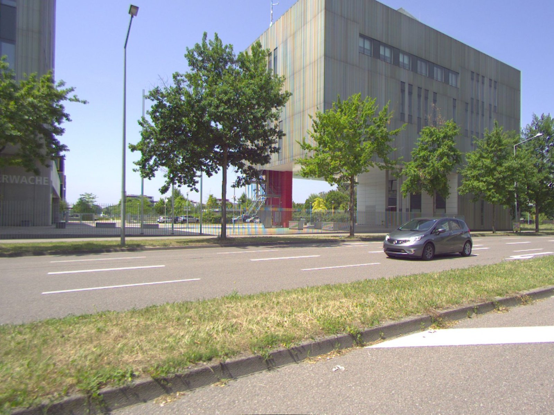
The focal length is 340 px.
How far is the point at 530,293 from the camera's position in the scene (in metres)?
6.11

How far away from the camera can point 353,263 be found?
1029cm

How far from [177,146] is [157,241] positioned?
4.75m

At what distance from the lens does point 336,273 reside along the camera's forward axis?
810 centimetres

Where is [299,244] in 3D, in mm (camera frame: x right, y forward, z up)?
(1132, 17272, -1806)

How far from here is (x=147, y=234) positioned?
2303 cm

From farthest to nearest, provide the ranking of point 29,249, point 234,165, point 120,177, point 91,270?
point 234,165 → point 120,177 → point 29,249 → point 91,270

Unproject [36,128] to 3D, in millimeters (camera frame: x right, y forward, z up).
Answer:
(-11201, 15962, 3555)

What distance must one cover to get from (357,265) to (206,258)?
4927 mm

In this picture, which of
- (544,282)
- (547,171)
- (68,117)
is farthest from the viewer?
(547,171)

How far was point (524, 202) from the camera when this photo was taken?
41670mm

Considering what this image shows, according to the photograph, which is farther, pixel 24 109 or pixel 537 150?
pixel 537 150

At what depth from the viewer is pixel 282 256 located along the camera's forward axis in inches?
477

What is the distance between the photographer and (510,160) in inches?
1285

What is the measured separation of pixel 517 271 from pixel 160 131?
16.9m

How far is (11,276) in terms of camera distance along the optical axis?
7.93m

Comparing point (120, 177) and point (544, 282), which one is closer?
point (544, 282)

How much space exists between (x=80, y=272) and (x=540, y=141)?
47001 mm

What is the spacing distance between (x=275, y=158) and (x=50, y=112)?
26098 millimetres

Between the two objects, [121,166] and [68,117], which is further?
[121,166]

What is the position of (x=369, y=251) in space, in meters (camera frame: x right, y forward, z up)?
(3.72, 13.65, -1.71)

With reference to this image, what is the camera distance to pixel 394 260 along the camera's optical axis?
1081cm

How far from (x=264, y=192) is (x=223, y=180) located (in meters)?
23.3
